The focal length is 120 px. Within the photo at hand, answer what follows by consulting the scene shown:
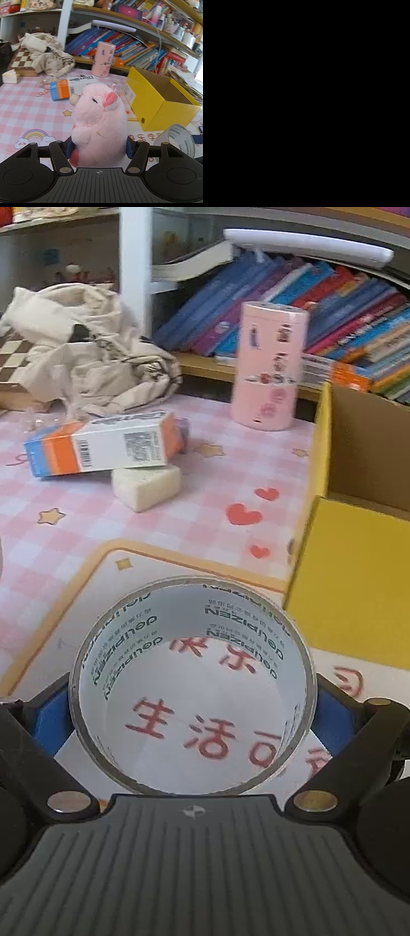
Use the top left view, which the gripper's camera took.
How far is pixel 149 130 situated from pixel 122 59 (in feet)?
1.557

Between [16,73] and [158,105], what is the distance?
53.0 centimetres

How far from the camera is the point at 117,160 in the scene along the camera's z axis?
0.110 m

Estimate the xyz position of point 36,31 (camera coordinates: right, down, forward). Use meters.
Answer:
(-0.356, -0.393, 0.489)

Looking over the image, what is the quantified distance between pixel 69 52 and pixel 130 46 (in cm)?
35.0

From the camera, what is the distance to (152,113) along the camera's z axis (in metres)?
0.296

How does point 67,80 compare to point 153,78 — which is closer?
point 67,80

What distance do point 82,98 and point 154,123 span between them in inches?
10.54

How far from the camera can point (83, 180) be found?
0.051m

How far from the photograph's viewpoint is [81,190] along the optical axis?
4.3 centimetres

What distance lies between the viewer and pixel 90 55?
2.080ft

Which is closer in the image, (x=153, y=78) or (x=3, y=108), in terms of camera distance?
(x=3, y=108)

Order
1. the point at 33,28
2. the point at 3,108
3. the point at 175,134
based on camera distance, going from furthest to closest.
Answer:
the point at 33,28 > the point at 3,108 > the point at 175,134

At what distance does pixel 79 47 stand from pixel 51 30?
276mm

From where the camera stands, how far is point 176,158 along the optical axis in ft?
0.205

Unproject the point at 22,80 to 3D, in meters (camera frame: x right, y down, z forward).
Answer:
(-0.320, -0.091, 0.395)

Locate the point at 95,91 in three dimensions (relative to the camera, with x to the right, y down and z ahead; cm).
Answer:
(-0.6, -1.0, 11.5)

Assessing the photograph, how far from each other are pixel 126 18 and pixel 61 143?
61.1cm

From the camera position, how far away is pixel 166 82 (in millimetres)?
493

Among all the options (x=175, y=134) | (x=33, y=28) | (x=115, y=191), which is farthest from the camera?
(x=33, y=28)

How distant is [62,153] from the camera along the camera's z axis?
0.076 metres

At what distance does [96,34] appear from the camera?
56.8 centimetres

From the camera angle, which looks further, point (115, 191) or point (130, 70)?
point (130, 70)
